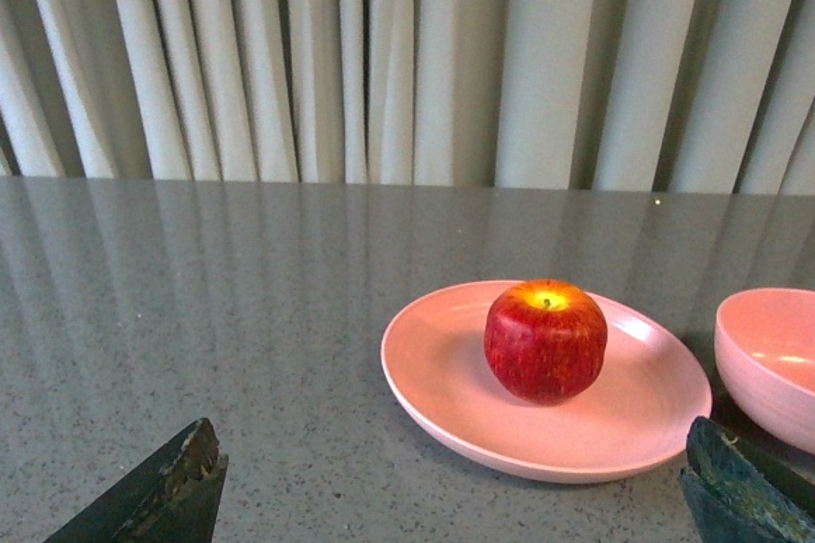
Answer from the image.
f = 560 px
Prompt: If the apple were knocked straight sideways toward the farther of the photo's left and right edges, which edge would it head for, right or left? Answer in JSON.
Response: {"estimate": "left"}

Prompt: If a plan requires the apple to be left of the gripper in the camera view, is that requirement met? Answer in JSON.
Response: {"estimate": "no"}

